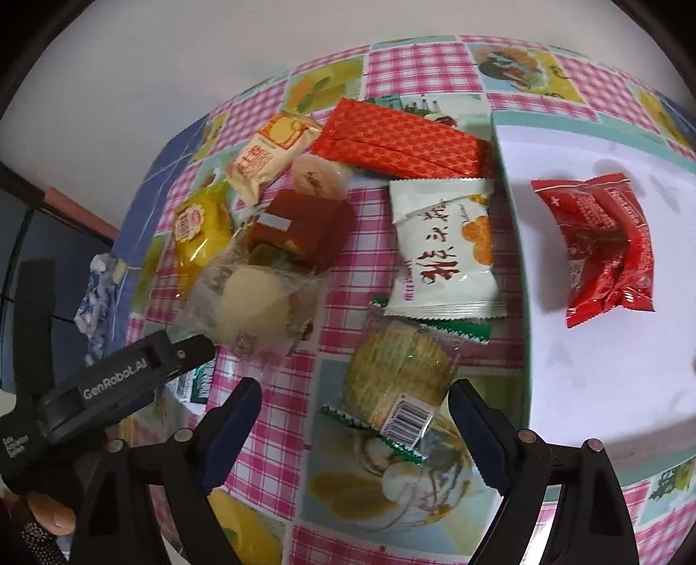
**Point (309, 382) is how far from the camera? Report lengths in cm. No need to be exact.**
I'd estimate 16 cm.

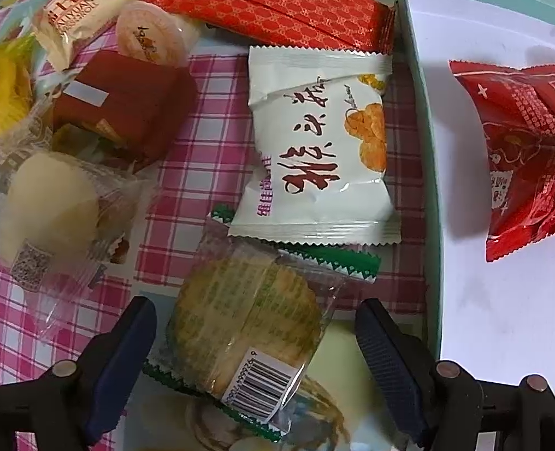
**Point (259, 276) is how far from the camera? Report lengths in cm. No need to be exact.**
I'd estimate 11 cm.

